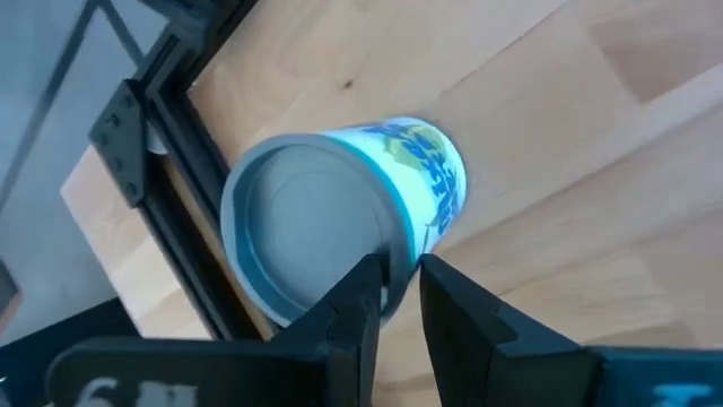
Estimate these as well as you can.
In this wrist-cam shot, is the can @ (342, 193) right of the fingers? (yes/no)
No

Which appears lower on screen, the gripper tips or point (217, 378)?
Point (217, 378)

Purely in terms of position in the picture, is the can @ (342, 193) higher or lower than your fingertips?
Higher

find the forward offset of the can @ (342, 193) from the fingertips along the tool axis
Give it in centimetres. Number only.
1.0

